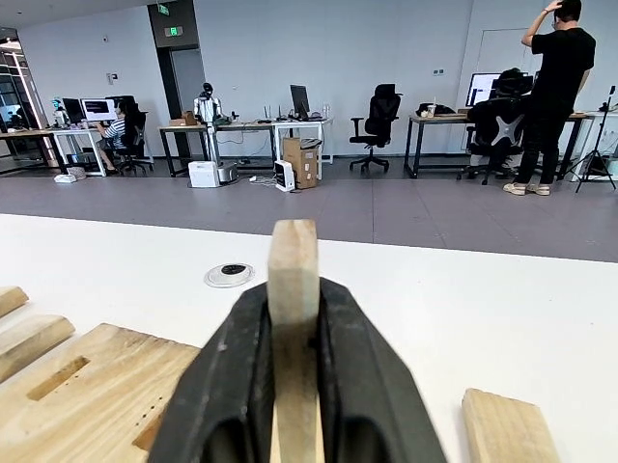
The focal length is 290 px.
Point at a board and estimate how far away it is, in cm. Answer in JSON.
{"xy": [507, 428], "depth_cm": 17.0}
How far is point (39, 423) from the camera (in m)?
0.18
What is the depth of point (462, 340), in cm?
27.2
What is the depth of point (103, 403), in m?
0.19
